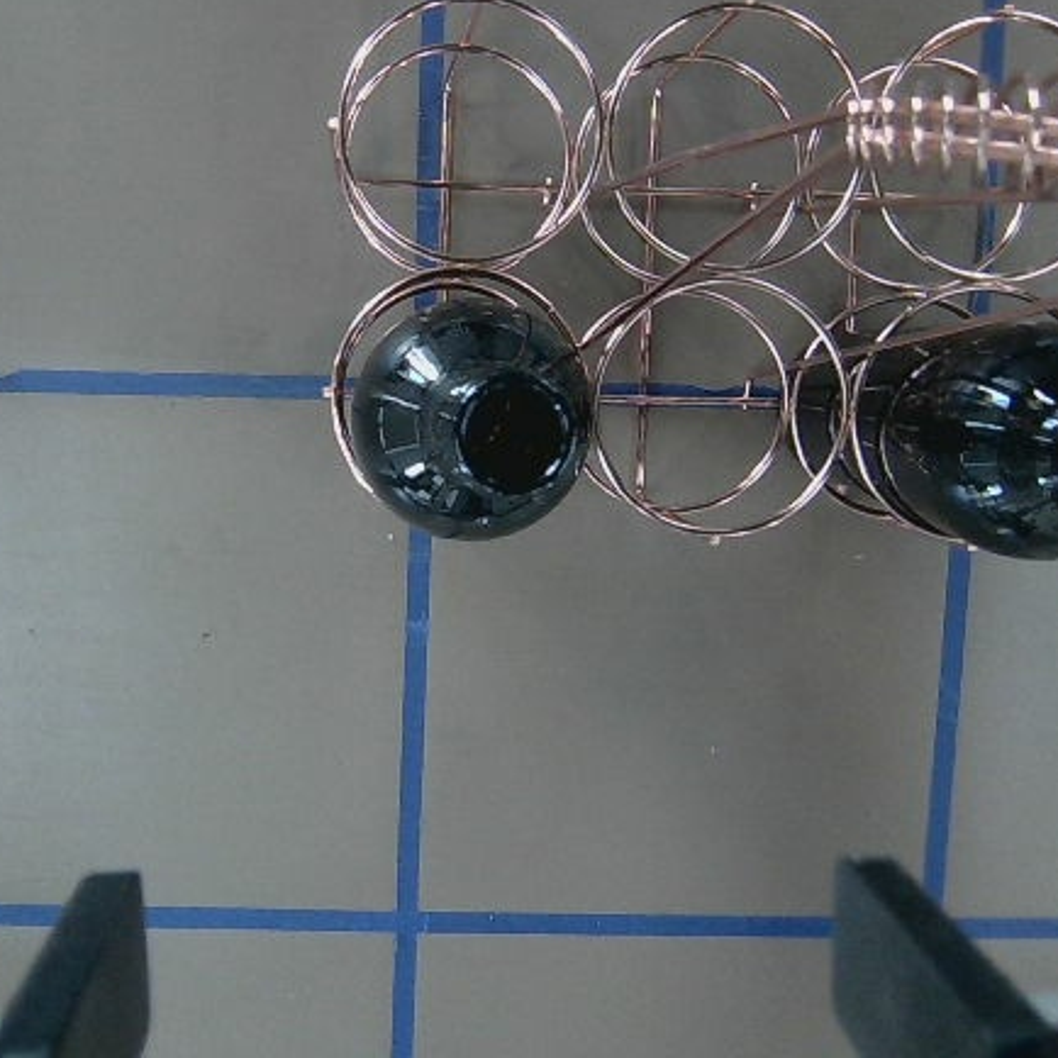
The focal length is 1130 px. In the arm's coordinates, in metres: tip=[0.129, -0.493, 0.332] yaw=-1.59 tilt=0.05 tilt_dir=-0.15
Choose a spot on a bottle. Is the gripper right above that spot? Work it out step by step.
Bottle: at (471, 410)
Spot straight below the gripper: (423, 576)
Offset right in the image ≈ 0.005 m
Offset up in the image ≈ 0.069 m
Image right, in the arm's axes = (cos(yaw), sin(yaw)) = (cos(-1.59), sin(-1.59)) = (-0.019, -1.000)
Image up, in the arm's axes = (-sin(yaw), cos(yaw)) = (1.000, -0.019)
Move = offset right · image right + offset up · image up = 0.005 · (-0.019, -1.000) + 0.069 · (1.000, -0.019) = (0.069, -0.006) m
Goal = tip + move = (0.129, -0.493) + (0.069, -0.006) = (0.198, -0.499) m
Length of the move = √(0.069² + (-0.006)²) = 0.069 m
Lined up (within 0.02 m)? 0.069 ≥ 0.02, so no
